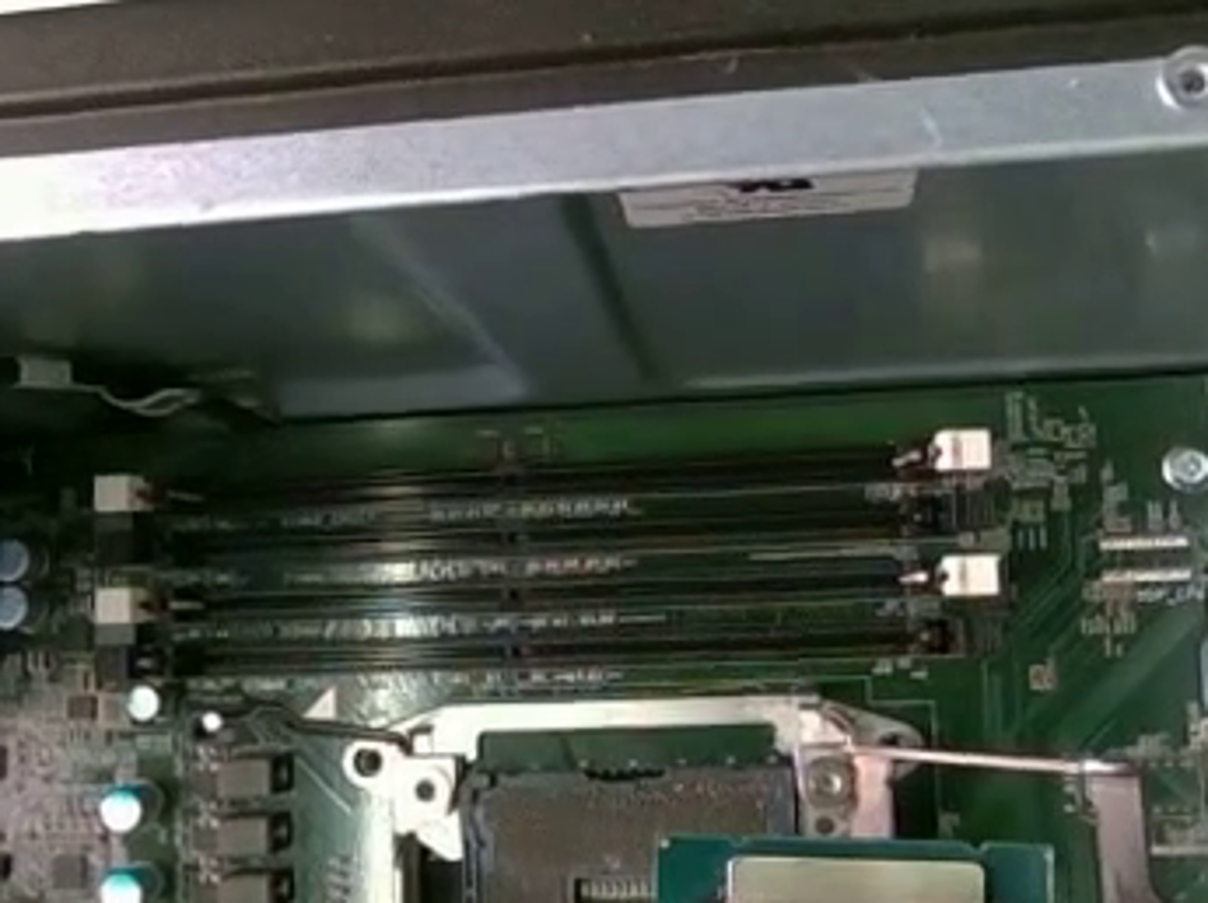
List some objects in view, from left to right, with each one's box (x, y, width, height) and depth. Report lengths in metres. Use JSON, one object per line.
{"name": "black RAM slot", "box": [154, 490, 749, 70], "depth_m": 0.242}
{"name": "black RAM slot", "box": [172, 567, 728, 56], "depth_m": 0.240}
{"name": "black RAM slot", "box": [175, 630, 781, 49], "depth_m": 0.242}
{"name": "black RAM slot", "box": [196, 444, 697, 70], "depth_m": 0.242}

